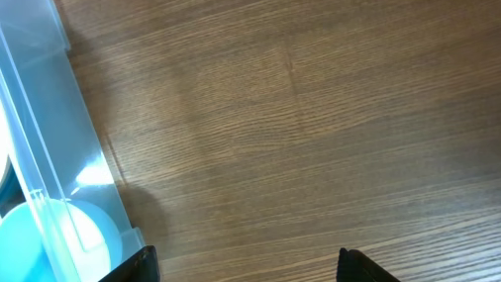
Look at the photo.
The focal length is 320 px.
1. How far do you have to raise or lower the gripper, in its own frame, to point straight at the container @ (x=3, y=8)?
Go 6 centimeters up.
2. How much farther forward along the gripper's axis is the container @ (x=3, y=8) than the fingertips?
About 20 centimeters, forward only.
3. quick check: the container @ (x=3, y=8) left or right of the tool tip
Left, that's it.
